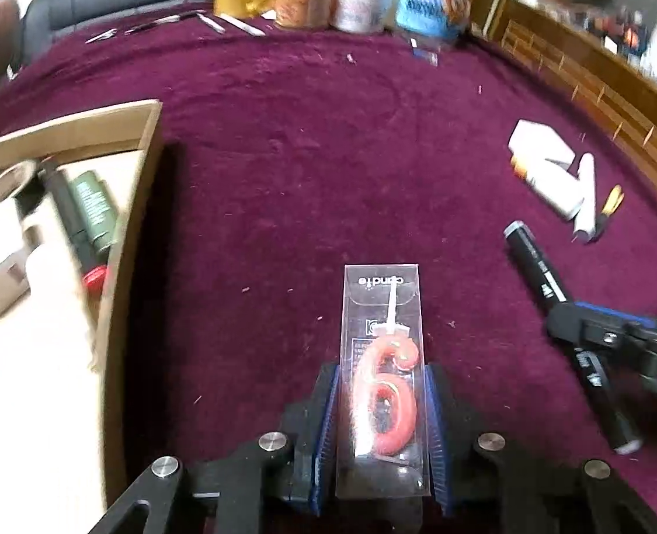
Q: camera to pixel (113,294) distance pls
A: 12.5 centimetres
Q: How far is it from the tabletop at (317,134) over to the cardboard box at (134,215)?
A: 15.0 centimetres
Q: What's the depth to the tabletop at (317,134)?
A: 26.0 centimetres
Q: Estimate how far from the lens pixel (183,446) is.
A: 12.5 centimetres
